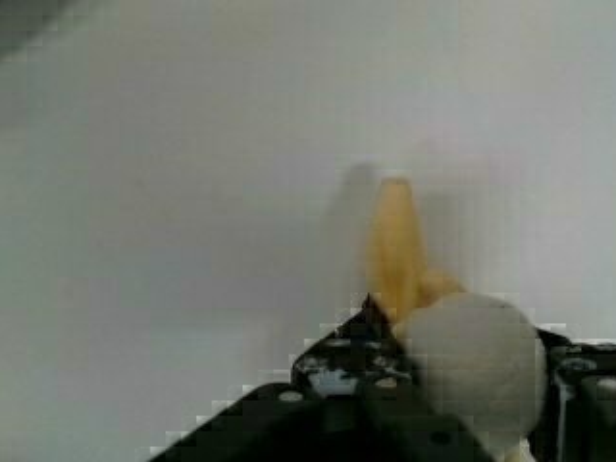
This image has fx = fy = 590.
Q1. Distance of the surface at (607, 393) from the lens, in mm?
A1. 111 millimetres

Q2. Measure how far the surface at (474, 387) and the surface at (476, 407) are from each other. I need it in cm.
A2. 0.4 centimetres

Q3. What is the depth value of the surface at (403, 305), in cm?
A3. 16.8 centimetres

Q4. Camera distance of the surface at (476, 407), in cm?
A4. 12.5 centimetres

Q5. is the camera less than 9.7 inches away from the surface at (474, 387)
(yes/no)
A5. yes

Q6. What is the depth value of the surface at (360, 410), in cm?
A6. 10.5 centimetres

